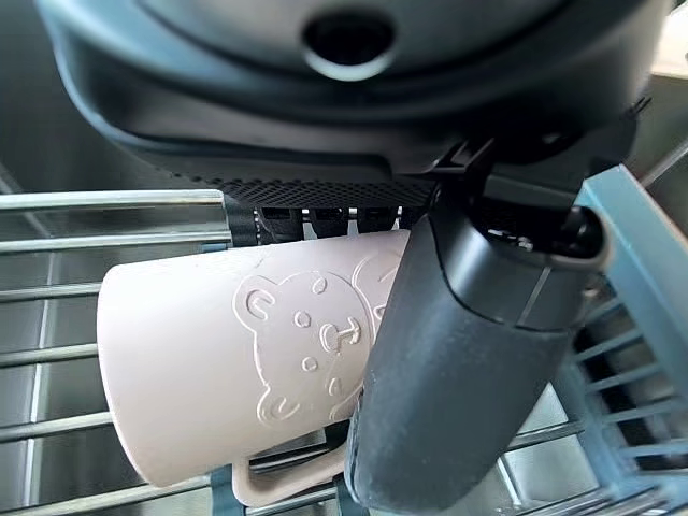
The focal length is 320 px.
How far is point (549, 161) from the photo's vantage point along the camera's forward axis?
63 mm

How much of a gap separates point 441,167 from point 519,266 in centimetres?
2.5

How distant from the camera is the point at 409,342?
0.079m

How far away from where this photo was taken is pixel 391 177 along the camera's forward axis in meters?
0.071

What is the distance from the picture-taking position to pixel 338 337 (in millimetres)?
97

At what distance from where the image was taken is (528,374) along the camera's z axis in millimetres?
73

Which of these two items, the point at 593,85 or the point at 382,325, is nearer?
the point at 593,85

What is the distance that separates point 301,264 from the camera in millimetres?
102

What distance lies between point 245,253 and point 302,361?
1.45 inches

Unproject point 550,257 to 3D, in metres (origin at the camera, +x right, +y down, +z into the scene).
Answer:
(0.036, -0.003, 0.061)

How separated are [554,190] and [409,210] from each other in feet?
0.132

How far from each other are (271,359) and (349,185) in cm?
5.2

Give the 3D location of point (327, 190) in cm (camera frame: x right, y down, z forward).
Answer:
(-0.8, -2.0, 8.0)

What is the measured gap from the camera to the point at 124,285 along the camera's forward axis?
0.288ft

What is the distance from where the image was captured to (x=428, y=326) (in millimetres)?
74

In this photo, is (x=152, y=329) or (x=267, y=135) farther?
(x=152, y=329)

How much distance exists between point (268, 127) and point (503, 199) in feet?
0.156

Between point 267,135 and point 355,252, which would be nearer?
point 267,135

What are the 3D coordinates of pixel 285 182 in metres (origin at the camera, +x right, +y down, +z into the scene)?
(-0.017, -0.020, 0.074)

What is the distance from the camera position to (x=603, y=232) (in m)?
0.065

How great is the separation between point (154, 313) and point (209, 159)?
0.047m
